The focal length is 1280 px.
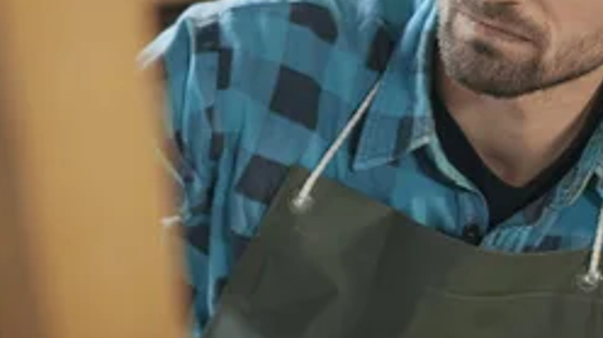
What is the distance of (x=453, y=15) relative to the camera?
1036 mm

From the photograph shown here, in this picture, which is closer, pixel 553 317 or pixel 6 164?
pixel 6 164

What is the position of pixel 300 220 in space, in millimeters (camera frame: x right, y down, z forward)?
(-1, 41, 1045)

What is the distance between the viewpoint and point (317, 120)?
1082 mm

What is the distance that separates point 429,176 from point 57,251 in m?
0.77

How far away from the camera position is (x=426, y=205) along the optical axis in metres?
1.06

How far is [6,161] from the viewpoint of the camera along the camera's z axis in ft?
0.98

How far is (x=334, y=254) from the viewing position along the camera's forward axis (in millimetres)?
1039

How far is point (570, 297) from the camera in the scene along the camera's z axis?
1043mm

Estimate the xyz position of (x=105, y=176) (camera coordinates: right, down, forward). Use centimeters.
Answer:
(-5, 0, 31)

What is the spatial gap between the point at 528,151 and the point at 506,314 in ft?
0.49

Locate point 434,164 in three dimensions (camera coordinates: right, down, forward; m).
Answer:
(0.11, 0.00, 1.06)

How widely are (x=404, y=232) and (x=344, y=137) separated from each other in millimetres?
98

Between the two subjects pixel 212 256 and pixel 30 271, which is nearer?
pixel 30 271

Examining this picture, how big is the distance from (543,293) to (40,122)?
2.58 ft

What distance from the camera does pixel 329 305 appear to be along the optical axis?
3.40ft

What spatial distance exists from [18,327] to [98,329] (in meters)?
0.02

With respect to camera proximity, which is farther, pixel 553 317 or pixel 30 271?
pixel 553 317

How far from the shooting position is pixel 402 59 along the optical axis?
3.56ft

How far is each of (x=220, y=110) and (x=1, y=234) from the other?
769 mm

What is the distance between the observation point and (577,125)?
1.10 metres
